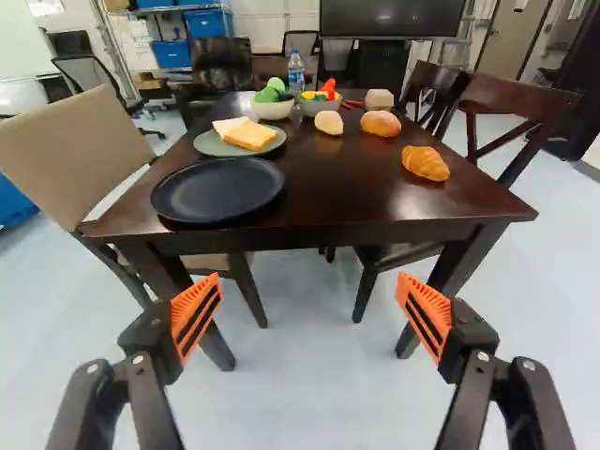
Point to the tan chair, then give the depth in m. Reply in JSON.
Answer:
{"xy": [70, 151], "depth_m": 0.596}

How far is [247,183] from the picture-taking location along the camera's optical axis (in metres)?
0.45

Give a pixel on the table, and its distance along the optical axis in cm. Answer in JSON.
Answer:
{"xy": [375, 203], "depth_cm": 41.1}

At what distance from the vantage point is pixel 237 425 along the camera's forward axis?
26.87 inches

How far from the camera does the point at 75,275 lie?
3.688 feet

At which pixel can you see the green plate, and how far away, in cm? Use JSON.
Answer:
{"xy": [211, 142], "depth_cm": 60.3}

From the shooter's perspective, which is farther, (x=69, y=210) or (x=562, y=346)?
(x=562, y=346)

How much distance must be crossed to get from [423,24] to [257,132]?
3.50 m

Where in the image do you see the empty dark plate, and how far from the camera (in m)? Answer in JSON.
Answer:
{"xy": [217, 188], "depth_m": 0.440}

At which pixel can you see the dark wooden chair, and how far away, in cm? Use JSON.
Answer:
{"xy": [515, 97], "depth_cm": 64.4}

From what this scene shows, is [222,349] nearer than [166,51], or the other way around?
[222,349]

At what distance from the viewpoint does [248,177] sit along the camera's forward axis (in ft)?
1.54

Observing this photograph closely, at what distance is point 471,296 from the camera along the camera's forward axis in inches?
40.36

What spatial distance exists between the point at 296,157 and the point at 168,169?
11.71 inches

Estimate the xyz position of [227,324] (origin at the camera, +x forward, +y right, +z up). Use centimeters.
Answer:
(92.2, -33.8, -37.5)

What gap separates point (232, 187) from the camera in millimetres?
444

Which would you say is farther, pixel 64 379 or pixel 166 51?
pixel 166 51

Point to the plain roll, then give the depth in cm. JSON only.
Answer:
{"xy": [381, 124], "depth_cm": 66.1}

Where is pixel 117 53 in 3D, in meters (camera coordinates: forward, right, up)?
(3.173, -2.828, 2.666)

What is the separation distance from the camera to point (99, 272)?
1.14 metres

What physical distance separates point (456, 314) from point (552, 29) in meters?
6.00

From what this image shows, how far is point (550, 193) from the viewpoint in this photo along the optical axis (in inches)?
67.47

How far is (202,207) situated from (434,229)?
412 millimetres
